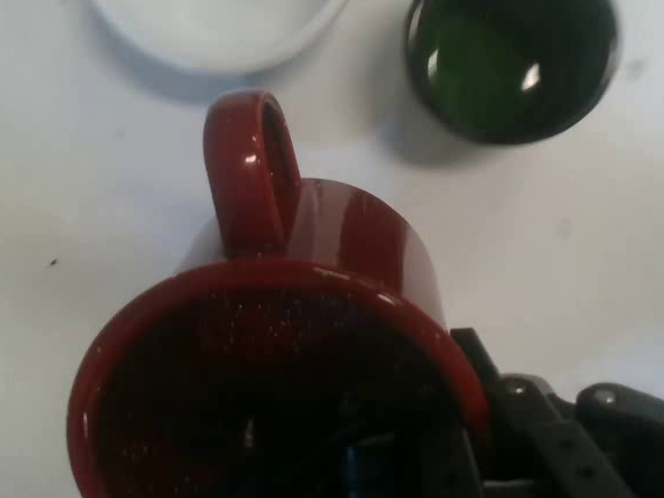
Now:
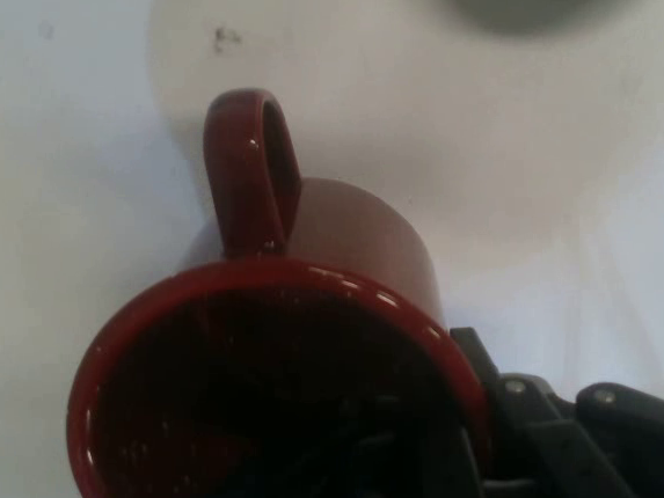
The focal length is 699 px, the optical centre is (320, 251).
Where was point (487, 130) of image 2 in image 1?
[409, 214]
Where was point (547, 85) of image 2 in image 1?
[448, 189]
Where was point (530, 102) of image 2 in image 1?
[436, 199]
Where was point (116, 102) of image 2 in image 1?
[166, 174]
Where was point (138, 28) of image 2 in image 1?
[188, 128]
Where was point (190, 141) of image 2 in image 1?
[213, 204]
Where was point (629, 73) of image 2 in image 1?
[499, 186]
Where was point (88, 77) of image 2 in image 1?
[150, 156]
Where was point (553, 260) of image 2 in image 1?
[448, 305]
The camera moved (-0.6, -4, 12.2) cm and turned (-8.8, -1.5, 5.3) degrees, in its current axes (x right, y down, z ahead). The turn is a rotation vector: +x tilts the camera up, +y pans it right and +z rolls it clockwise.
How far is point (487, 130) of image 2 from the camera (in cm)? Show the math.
Match in image 1: (409, 214)
Lens distortion: small
With the camera's turn undone = (409, 214) rotated by (8.8, 1.5, -5.3) degrees = (421, 95)
Shift in x = 421 - 487 = -66 px
Pixels from centre = 421 - 320 = 101 px
Depth = (focal length * move right - pixels from centre * move ahead) / shift = (699 * (-0.6) - 101 * 12.2) / (-66) = (-419.4 - 1232.2) / (-66) = -1651.6 / (-66) = 25.0 cm
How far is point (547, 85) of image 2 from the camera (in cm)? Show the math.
Match in image 1: (448, 189)
Lens distortion: small
With the camera's turn undone = (448, 189) rotated by (8.8, 1.5, -5.3) degrees = (459, 65)
Shift in x = 459 - 547 = -88 px
Pixels from centre = 459 - 320 = 139 px
Depth = (focal length * move right - pixels from centre * move ahead) / shift = (699 * (-0.6) - 139 * 12.2) / (-88) = (-419.4 - 1695.8) / (-88) = -2115.2 / (-88) = 24.0 cm
